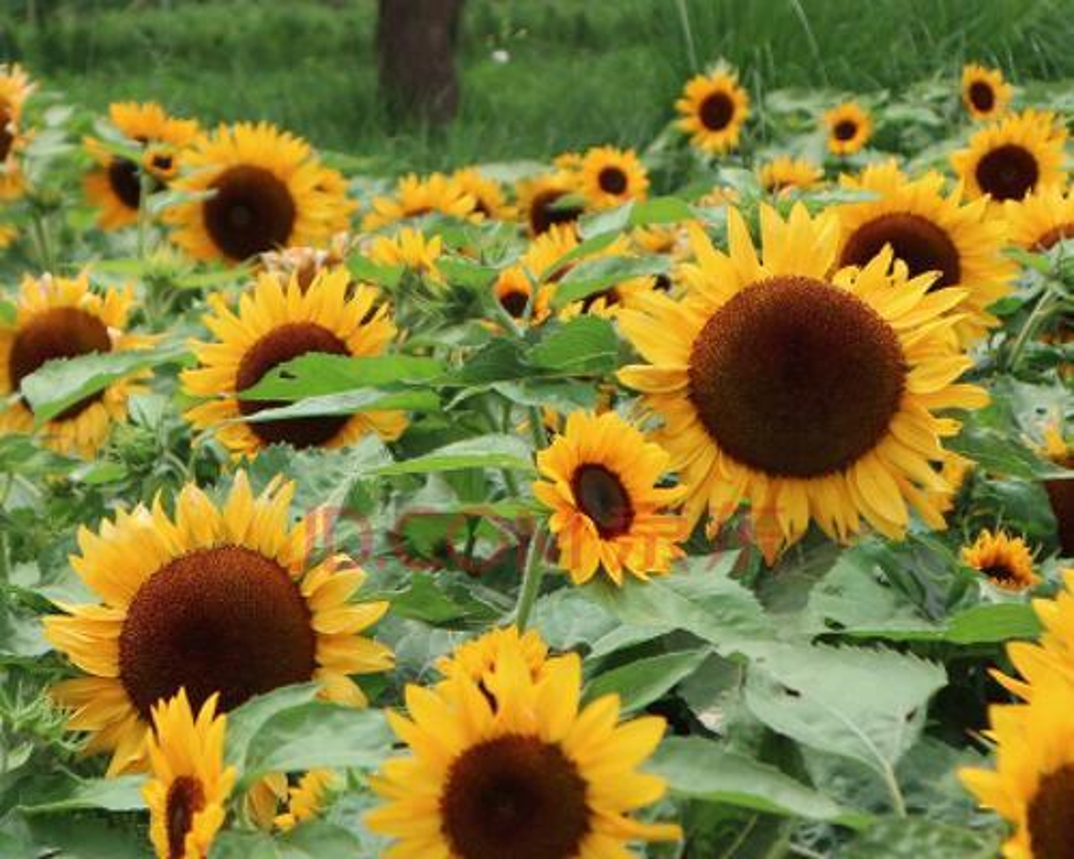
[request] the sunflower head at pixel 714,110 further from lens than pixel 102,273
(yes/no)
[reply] Yes
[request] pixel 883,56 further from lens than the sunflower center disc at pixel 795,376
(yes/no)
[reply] Yes
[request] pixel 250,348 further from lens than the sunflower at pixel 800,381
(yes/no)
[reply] Yes
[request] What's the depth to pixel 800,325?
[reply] About 1250 mm
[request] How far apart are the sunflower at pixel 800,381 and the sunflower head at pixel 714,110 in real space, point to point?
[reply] About 1942 mm
